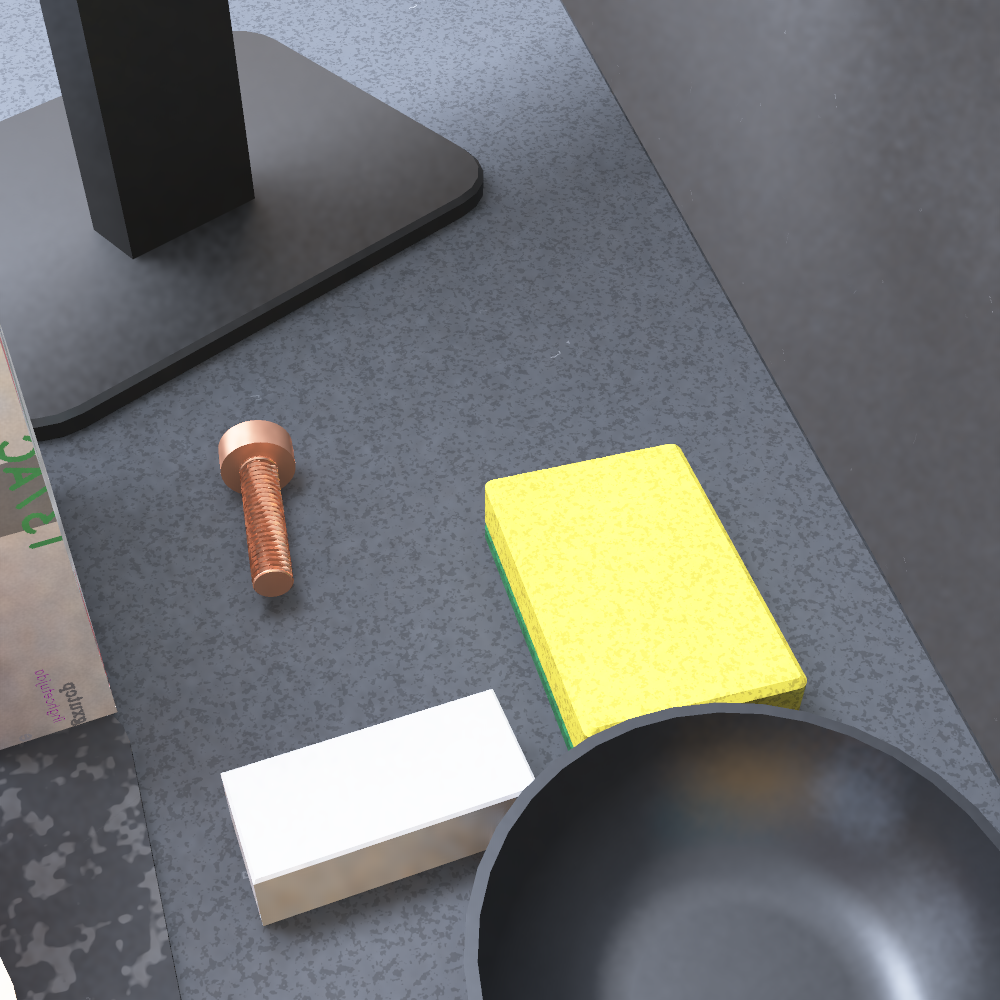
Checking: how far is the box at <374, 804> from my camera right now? ~34.1 cm.
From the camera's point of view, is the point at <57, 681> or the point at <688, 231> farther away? The point at <688, 231>.
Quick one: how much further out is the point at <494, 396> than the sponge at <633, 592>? ~9.0 cm.
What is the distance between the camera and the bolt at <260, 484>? ~42.2 cm.
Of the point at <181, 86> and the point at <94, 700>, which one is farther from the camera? The point at <181, 86>.
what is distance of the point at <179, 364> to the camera ~47.5 cm.
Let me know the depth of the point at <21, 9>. ~65.5 cm.
